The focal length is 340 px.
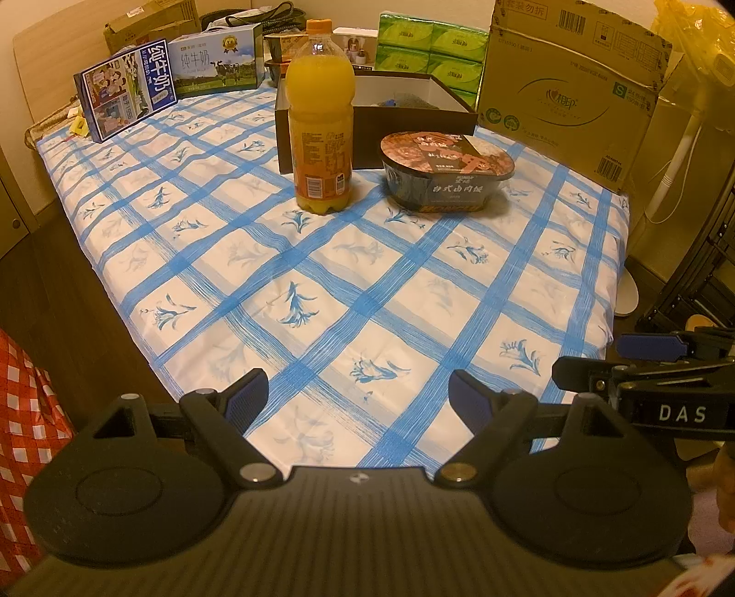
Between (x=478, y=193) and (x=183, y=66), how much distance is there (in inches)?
36.68

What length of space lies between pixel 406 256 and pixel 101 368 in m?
0.994

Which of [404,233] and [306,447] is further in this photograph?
[404,233]

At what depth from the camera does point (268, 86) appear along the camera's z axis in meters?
0.889

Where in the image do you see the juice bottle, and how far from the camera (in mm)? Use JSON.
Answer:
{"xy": [320, 124], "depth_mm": 388}

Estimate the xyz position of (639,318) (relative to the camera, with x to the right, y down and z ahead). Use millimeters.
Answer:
(1036, 101, 945)

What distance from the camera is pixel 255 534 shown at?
0.141 ft

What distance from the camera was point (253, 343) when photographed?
0.347 metres

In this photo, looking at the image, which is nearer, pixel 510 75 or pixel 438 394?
pixel 438 394

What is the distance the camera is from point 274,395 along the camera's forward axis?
0.313m

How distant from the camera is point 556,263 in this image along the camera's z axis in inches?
17.68

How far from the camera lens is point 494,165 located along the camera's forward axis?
45.7 centimetres

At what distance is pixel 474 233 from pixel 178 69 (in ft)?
3.184

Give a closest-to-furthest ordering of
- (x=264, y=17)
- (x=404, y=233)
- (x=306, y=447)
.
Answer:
(x=306, y=447) < (x=404, y=233) < (x=264, y=17)

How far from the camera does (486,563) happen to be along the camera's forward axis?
0.119 feet

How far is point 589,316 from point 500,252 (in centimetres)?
15.9

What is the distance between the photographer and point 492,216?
508mm

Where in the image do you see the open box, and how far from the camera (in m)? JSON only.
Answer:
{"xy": [414, 110], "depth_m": 0.494}

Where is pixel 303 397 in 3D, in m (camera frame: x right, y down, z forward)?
(-0.052, 0.102, 0.313)
